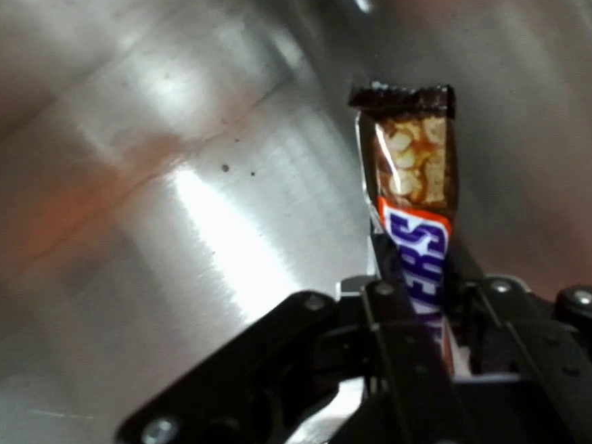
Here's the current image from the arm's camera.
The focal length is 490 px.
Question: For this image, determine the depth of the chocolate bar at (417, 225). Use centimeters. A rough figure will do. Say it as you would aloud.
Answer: Fourteen centimetres.

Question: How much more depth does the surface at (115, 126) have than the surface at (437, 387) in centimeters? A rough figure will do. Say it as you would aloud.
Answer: Eleven centimetres.

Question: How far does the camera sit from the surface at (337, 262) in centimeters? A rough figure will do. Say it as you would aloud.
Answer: Eighteen centimetres.

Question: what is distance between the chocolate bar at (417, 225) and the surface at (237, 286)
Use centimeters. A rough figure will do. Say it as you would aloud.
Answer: Eight centimetres.

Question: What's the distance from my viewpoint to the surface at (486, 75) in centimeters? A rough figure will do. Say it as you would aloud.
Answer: Fifteen centimetres.

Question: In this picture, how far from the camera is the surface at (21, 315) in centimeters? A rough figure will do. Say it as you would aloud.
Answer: Twenty-two centimetres.

